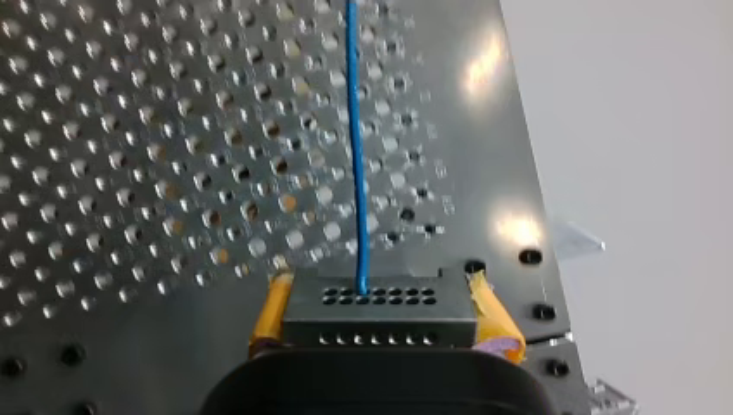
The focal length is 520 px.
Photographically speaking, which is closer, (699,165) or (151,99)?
(151,99)

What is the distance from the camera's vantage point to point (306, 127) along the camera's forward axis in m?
0.274

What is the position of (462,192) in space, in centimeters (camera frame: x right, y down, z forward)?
(4.9, -1.5, 27.4)

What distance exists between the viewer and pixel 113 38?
0.272 meters

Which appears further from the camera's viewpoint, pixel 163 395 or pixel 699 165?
pixel 699 165

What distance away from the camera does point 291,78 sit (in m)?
0.273

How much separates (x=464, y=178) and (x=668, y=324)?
0.143 meters

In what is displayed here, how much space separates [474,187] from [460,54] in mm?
71

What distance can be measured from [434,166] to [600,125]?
0.098 meters

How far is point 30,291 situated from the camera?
10.57 inches

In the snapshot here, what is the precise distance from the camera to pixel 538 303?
27.3cm

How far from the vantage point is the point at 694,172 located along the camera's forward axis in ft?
0.957

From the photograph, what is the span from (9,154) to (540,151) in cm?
28.1

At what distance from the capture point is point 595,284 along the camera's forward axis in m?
0.292

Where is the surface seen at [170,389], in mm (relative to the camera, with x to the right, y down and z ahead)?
(-102, 86, 268)

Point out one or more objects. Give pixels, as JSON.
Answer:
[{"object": "black connector", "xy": [381, 312]}, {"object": "cable", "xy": [353, 140]}]

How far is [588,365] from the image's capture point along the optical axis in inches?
11.63
